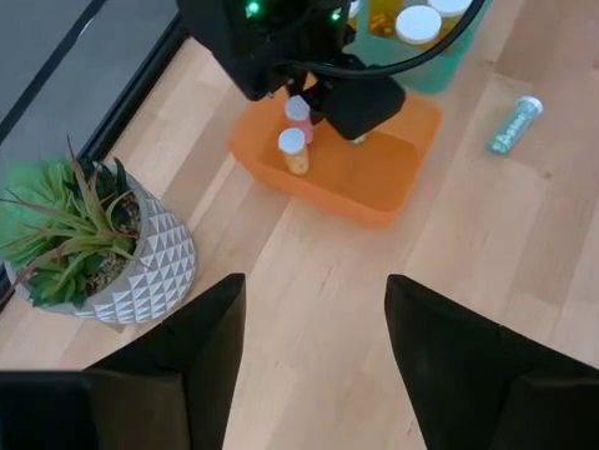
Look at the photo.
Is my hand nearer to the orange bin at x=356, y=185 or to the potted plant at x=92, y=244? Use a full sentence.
Of the orange bin at x=356, y=185 and the potted plant at x=92, y=244, the manipulator's fingertips sit nearer to the potted plant.

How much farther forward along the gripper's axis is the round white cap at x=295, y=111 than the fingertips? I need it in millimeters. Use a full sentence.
The axial distance from the jaws to the round white cap at x=295, y=111 is 332 millimetres.

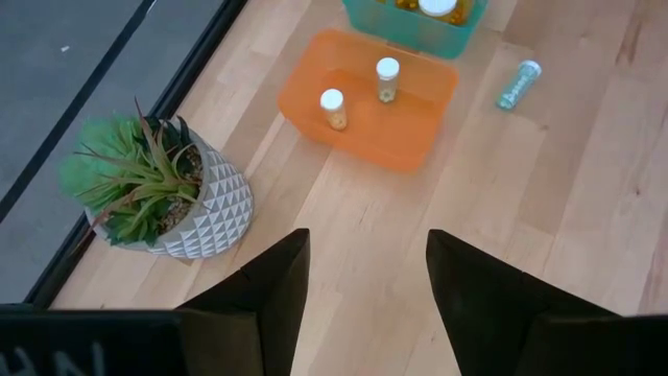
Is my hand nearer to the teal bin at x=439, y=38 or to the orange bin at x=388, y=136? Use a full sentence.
Of the teal bin at x=439, y=38 and the orange bin at x=388, y=136, the manipulator's fingertips sit nearer to the orange bin.

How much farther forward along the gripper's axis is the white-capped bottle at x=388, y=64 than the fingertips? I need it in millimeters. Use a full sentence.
The axial distance from the jaws to the white-capped bottle at x=388, y=64 is 328 millimetres.

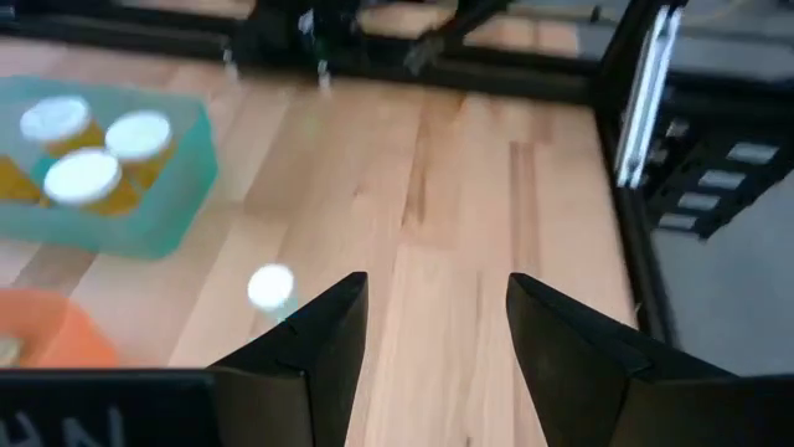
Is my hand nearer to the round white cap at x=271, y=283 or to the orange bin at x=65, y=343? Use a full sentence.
Of the round white cap at x=271, y=283 and the orange bin at x=65, y=343, the manipulator's fingertips sit nearer to the round white cap.

